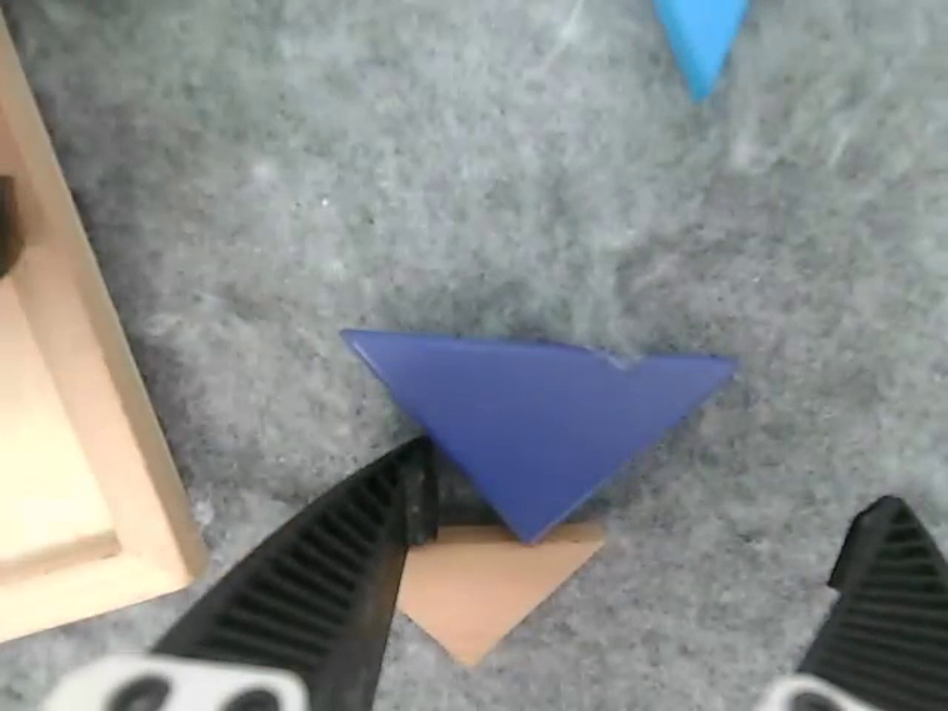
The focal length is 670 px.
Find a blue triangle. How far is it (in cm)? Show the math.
Pixel: (538, 421)
Edge pixels: (525, 539), (539, 344)
Apparent span = sqrt((539 - 525)**2 + (539 - 344)**2) = 196 px
True span ~ 3.4 cm
Distance = focal length * true span / apparent span = 670 * 3.4 / 196 = 11.6 cm
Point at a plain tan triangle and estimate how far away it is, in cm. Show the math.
Pixel: (471, 584)
Edge pixels: (463, 527), (536, 607)
Apparent span = sqrt((536 - 463)**2 + (607 - 527)**2) = 108 px
True span ~ 1.9 cm
Distance = focal length * true span / apparent span = 670 * 1.9 / 108 = 11.8 cm
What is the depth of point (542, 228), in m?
0.115
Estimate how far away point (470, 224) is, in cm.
11.5
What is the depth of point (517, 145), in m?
0.113
